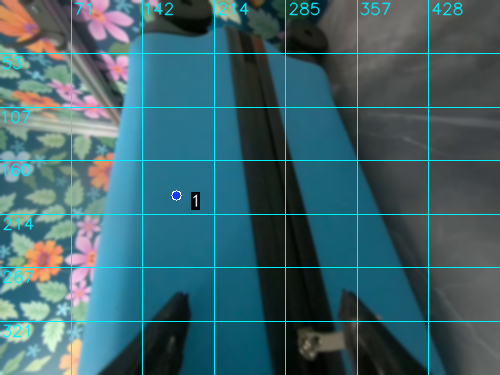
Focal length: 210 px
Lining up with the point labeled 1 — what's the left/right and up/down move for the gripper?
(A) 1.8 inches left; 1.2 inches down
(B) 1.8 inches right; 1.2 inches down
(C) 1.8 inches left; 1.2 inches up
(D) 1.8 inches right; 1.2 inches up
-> (C)
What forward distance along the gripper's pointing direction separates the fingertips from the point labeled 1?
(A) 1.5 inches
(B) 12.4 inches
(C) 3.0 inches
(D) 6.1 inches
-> (A)
